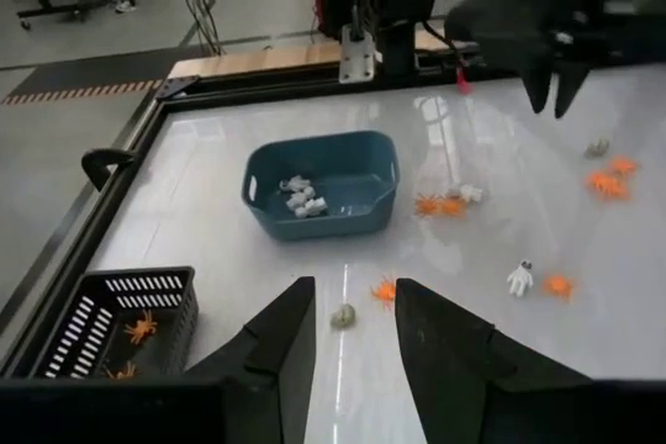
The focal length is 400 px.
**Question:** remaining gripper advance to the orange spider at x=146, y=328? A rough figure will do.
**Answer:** Approximately 0.22 meters.

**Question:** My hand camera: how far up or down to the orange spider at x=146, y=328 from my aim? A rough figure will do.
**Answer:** 0.16 meters down.

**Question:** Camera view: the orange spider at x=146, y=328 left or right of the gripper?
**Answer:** Left.

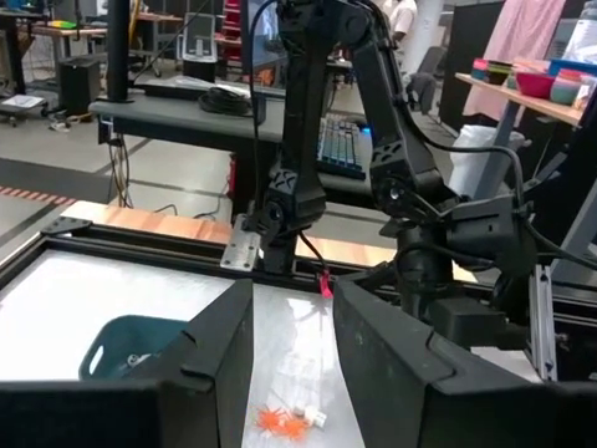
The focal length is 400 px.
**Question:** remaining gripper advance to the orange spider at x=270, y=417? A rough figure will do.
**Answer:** Approximately 0.23 meters.

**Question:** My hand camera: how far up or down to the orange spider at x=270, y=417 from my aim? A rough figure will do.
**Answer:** 0.27 meters down.

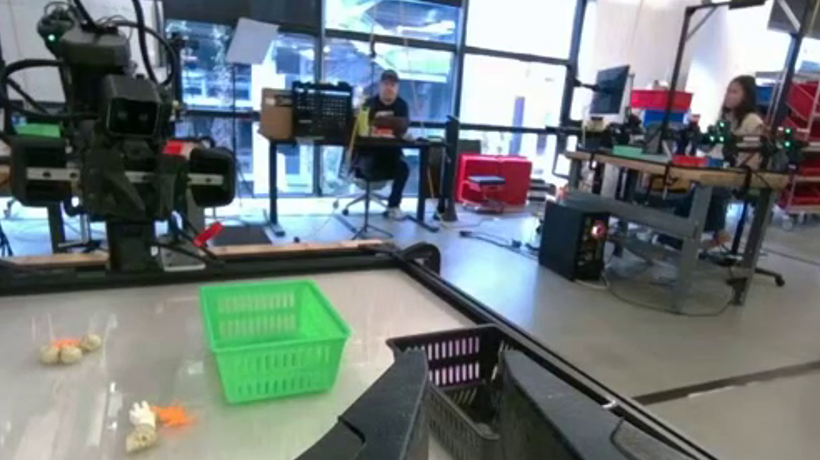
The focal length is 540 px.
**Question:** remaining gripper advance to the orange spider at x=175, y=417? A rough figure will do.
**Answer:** Approximately 0.23 meters.

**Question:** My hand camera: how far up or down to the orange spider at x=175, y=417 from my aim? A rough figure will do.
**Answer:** 0.16 meters down.

